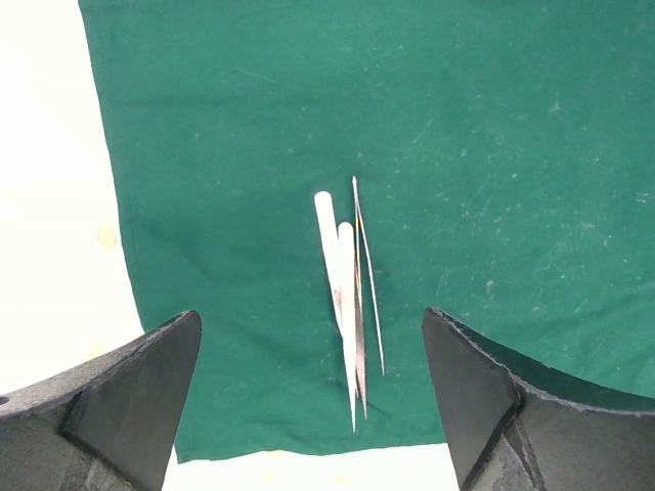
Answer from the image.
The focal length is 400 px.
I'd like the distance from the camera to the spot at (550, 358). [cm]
26.9
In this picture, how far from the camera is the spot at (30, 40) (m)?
0.228
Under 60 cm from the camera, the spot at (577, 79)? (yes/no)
Yes
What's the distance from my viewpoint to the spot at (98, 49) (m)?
0.229
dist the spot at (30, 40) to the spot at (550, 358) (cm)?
37.9
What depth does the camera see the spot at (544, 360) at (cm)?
26.9
